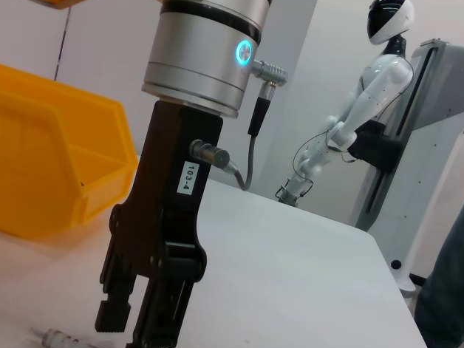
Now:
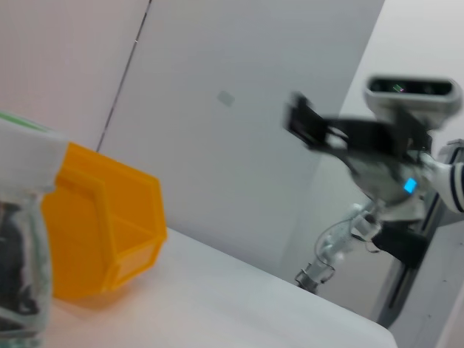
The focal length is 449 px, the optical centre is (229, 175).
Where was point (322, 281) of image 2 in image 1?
[301, 195]
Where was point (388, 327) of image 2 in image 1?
[367, 231]
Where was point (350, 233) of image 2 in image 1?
[327, 145]
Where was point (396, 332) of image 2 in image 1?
[375, 234]
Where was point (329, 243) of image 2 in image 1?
[307, 157]
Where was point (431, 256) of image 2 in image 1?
[406, 159]
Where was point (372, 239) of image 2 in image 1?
[348, 149]
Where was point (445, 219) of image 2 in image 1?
[420, 122]
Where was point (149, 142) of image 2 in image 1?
[109, 65]
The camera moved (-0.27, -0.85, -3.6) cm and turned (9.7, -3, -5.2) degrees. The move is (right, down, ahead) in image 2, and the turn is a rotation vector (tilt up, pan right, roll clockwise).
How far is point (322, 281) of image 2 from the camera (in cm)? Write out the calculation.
In image 1: (301, 195)
Lens distortion: small
Without the rotation = (301, 195) rotated by (-9.7, 3, 5.2) degrees = (322, 281)
Disparity in x = 322 − 322 = 0 px, too small to triangulate
Depth by eye ≈ 198.7 cm
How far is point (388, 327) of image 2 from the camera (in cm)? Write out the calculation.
In image 1: (367, 231)
Lens distortion: small
Without the rotation = (367, 231) rotated by (-9.7, 3, 5.2) degrees = (390, 327)
Disparity in x = 390 − 388 = 2 px, too small to triangulate
Depth by eye ≈ 191.4 cm
